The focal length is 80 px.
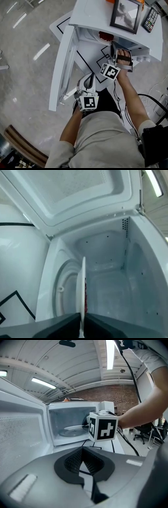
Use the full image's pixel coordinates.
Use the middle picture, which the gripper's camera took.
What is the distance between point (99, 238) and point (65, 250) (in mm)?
94

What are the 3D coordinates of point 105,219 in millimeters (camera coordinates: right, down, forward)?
(46, -77, 172)

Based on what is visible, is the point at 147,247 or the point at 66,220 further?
the point at 66,220

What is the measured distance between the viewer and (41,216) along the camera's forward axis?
174 mm

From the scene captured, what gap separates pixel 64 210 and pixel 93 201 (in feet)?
0.207

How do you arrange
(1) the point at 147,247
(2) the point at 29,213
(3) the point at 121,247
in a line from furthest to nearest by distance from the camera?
1. (3) the point at 121,247
2. (2) the point at 29,213
3. (1) the point at 147,247

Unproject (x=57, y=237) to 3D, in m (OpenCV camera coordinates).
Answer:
(-0.069, -0.045, 0.206)

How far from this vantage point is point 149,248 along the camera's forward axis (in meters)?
0.111

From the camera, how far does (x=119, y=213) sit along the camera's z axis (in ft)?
0.531

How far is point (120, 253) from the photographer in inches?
9.79

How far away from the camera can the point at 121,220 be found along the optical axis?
0.166m

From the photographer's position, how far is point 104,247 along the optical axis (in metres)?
0.234

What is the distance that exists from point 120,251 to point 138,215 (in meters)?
0.119

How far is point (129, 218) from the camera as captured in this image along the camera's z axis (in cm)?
16.3

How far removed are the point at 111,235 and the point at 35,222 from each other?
0.187 m

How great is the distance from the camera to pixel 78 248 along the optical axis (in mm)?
236

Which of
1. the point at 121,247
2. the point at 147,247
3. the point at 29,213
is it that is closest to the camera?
the point at 147,247

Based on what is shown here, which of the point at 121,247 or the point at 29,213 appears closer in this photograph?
the point at 29,213

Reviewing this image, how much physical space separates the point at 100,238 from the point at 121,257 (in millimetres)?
110

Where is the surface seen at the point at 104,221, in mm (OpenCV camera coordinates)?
(42, -70, 172)

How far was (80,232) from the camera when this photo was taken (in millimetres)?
193

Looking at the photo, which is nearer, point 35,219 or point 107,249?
point 35,219

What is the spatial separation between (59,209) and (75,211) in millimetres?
36
